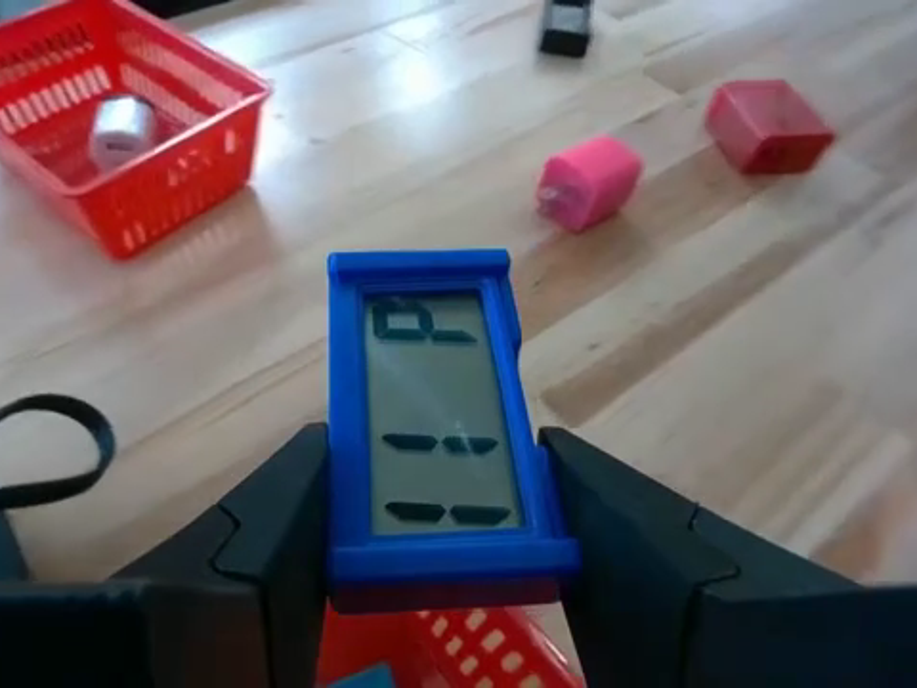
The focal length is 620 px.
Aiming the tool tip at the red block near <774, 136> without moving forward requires twenty-one centimetres to the right and five centimetres up.
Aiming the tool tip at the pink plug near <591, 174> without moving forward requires ten centimetres to the right and three centimetres up.
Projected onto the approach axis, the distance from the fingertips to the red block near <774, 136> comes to twenty-six centimetres.
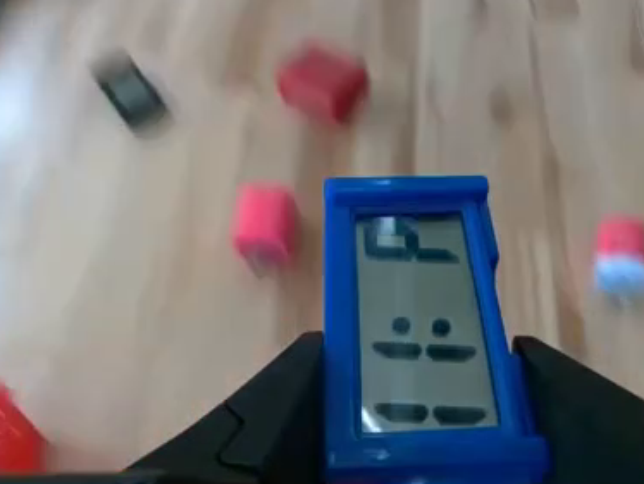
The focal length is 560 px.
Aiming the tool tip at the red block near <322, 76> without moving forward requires four centimetres to the left and five centimetres up.
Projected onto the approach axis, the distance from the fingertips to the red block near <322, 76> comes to thirty-five centimetres.
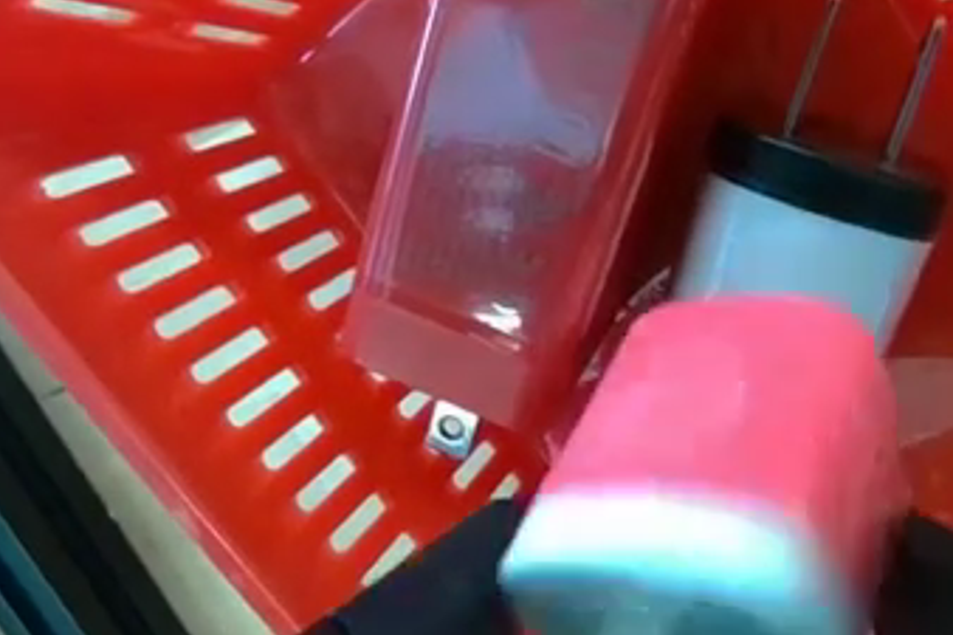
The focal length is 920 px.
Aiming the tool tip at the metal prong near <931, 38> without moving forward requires three centimetres to the right and six centimetres up.
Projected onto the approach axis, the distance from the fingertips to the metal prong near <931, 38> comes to three centimetres.
